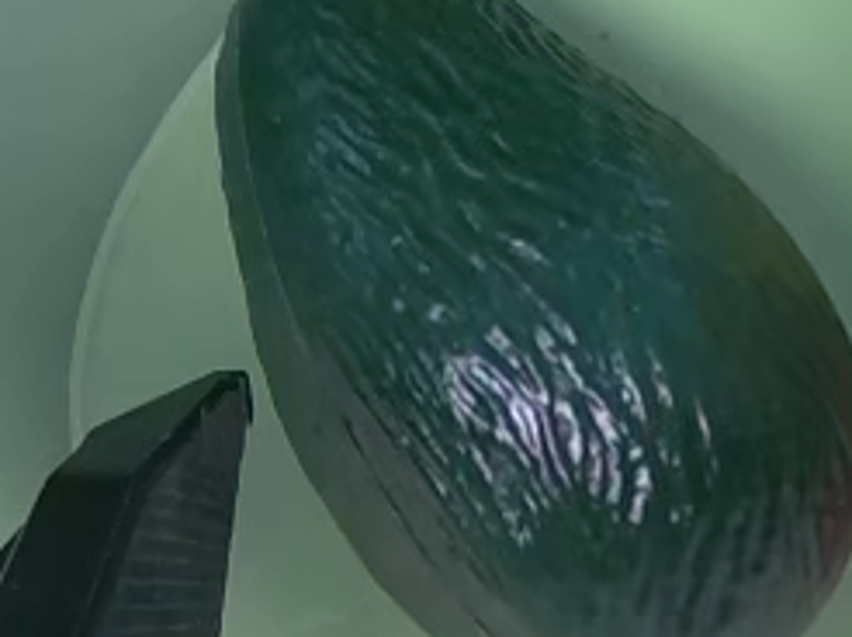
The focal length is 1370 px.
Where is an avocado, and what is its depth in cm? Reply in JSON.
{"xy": [528, 403], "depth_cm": 13.1}
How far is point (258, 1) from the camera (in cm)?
14.1
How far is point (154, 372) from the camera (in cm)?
16.8
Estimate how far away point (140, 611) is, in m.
0.097
